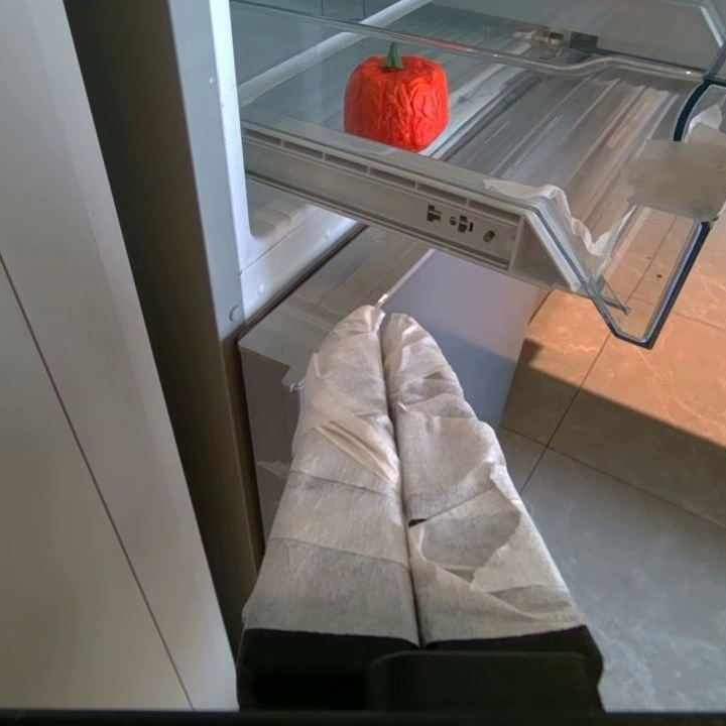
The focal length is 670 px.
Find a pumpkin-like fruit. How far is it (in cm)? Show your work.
Pixel: (395, 94)
Endpoints: (348, 81), (448, 109)
Size in the image = sqrt((448 - 348)^2 + (109 - 81)^2) = 104 px
Physical size ≈ 7.4 cm
Distance = focal length * physical size / size in the image = 670 * 7.4 / 104 = 47.7 cm
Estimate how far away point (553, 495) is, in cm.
126.9
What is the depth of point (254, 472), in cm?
54.5
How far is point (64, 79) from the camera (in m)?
0.283
